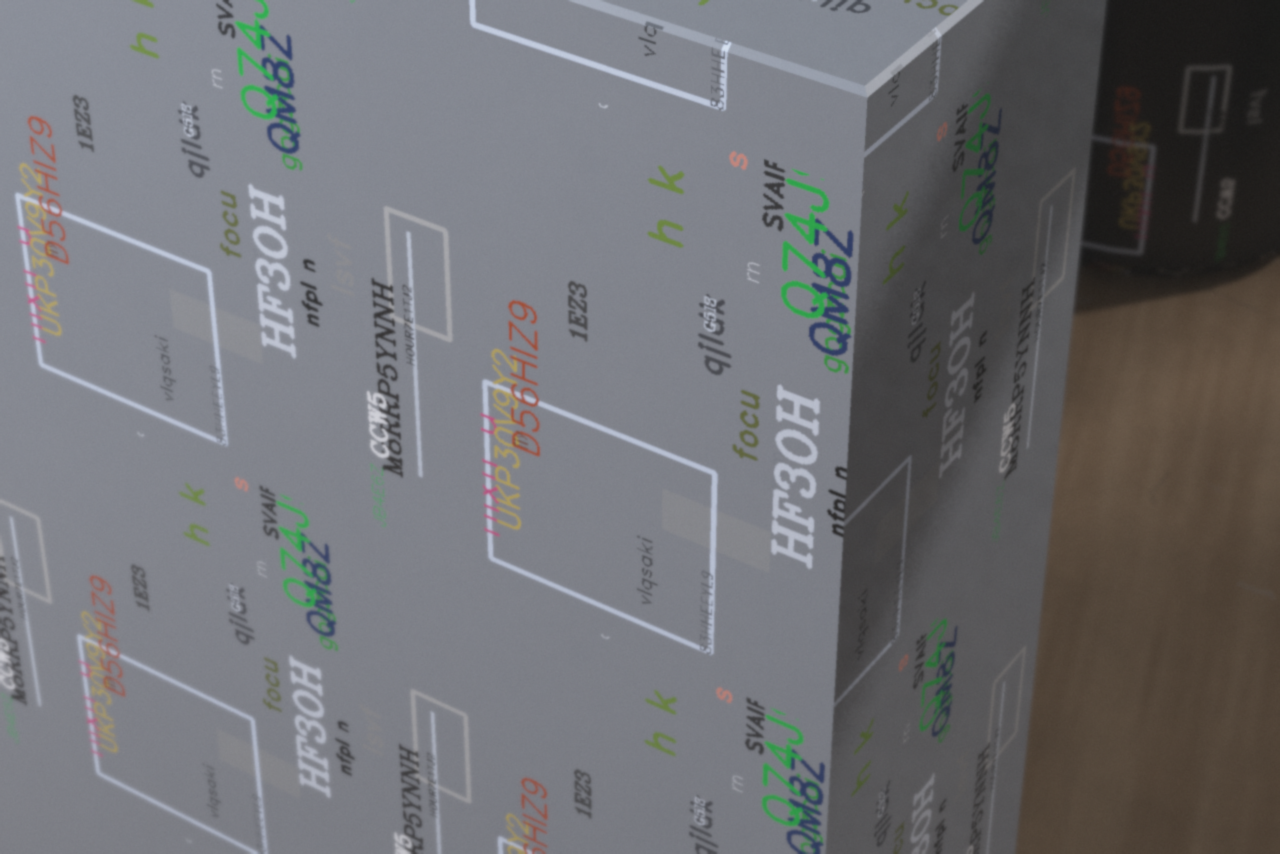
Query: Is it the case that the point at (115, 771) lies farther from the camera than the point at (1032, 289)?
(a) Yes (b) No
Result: a
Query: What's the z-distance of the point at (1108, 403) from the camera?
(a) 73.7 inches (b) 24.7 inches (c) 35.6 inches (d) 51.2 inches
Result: b
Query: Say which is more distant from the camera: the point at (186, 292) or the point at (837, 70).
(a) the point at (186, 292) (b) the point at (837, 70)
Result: a
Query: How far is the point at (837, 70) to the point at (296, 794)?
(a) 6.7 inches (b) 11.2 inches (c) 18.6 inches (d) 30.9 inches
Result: a
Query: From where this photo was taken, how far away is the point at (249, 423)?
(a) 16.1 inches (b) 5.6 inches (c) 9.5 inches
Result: a
